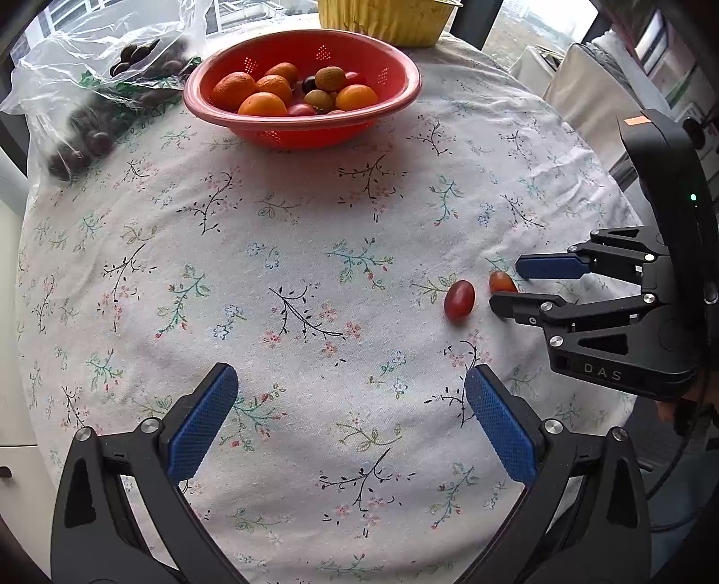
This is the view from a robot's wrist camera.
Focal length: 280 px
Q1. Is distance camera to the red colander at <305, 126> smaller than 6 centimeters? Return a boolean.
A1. false

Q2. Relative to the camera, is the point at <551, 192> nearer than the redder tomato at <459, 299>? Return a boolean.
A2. false

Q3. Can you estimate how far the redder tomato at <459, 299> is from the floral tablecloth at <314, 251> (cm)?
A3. ~9.6 centimeters

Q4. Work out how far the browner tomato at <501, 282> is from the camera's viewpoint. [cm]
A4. ~17.0 centimeters

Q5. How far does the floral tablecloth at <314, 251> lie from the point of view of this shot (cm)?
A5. ~17.6 centimeters

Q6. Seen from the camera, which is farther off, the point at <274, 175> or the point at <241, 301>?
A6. the point at <274, 175>

